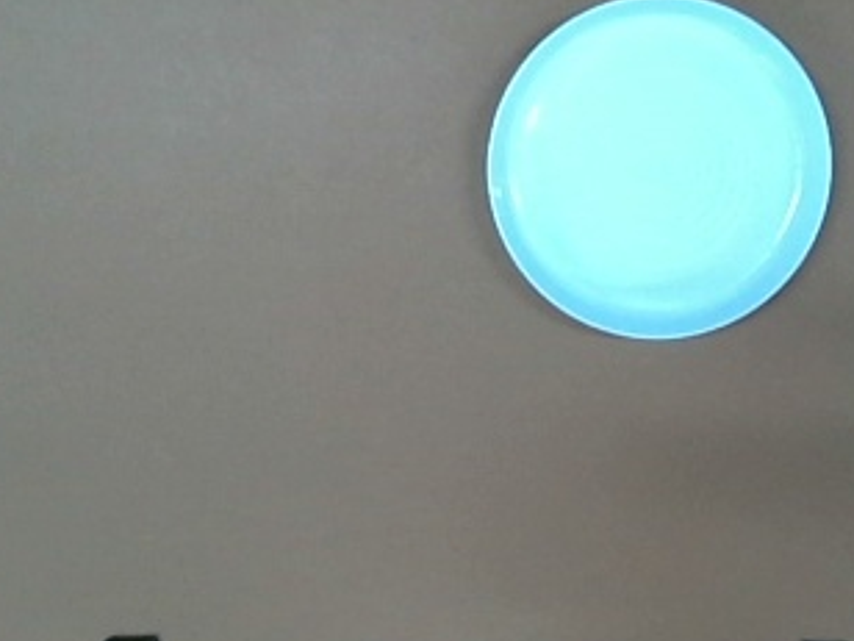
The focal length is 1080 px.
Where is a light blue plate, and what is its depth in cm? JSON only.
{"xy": [658, 142], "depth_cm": 59.2}
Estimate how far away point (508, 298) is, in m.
0.613
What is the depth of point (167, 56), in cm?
60.2
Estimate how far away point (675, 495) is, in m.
0.624
